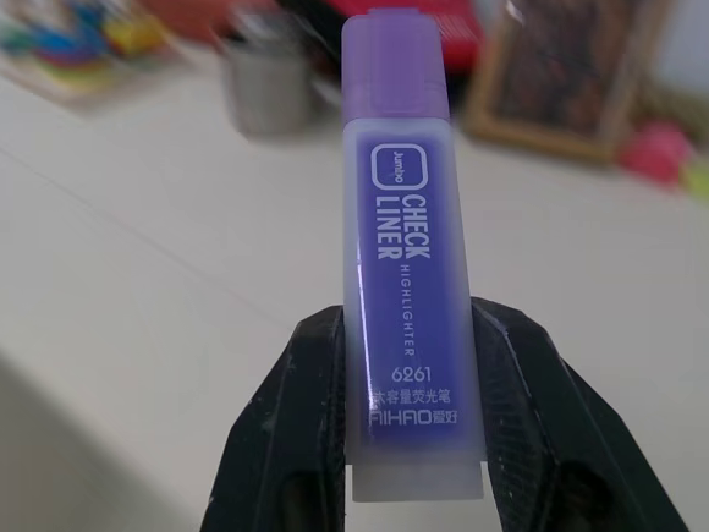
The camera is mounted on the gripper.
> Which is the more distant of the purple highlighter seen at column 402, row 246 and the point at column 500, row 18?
The point at column 500, row 18
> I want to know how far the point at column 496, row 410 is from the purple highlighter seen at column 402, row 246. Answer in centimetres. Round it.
Approximately 4 centimetres
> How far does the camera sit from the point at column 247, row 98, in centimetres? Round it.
Approximately 37 centimetres
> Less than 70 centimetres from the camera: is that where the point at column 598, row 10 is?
Yes
